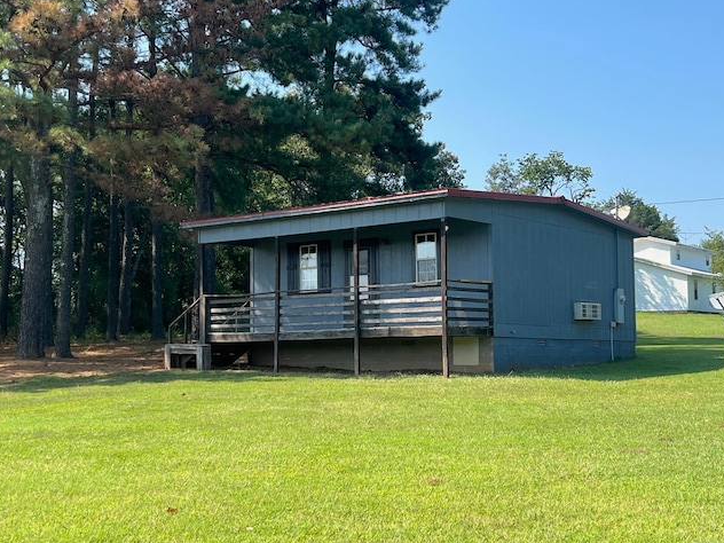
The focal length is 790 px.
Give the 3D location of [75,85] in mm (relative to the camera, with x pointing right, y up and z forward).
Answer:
(-7070, 4587, 19566)

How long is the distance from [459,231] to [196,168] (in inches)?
363

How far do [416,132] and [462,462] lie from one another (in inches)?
759

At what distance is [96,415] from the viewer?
32.6 feet

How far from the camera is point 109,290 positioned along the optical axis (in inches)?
1212

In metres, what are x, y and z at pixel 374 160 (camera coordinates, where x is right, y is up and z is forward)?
(0.38, 3.50, 25.10)

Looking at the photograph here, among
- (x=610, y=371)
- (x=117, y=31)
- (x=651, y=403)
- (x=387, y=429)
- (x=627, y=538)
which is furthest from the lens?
(x=117, y=31)

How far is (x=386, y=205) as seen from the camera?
1561 cm

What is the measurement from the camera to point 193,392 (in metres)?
12.6

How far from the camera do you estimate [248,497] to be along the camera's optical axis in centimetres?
557

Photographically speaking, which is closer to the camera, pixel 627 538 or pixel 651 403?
pixel 627 538

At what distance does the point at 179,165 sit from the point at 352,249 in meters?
5.38

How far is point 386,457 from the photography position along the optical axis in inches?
269

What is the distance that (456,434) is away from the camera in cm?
795

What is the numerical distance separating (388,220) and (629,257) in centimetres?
800

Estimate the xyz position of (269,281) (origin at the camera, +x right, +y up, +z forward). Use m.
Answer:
(-2.31, -0.24, 19.91)

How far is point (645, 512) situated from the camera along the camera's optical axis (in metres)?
5.10

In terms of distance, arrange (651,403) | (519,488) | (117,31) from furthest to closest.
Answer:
(117,31), (651,403), (519,488)

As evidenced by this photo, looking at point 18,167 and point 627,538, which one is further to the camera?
point 18,167

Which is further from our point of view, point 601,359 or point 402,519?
point 601,359

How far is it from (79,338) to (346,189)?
43.2ft

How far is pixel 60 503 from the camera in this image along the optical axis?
18.1 ft

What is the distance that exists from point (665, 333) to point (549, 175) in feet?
113
